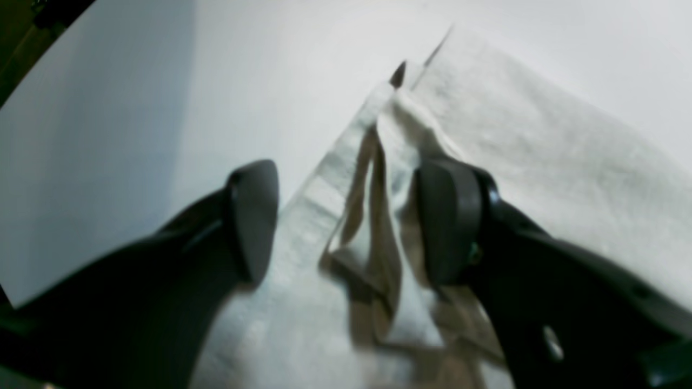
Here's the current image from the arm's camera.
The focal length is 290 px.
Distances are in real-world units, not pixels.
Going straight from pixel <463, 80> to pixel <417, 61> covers 0.9 inches.
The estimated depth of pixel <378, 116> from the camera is 4.9 inches.
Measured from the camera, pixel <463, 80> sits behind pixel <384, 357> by 1.2 inches.
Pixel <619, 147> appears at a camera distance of 4.8 inches.
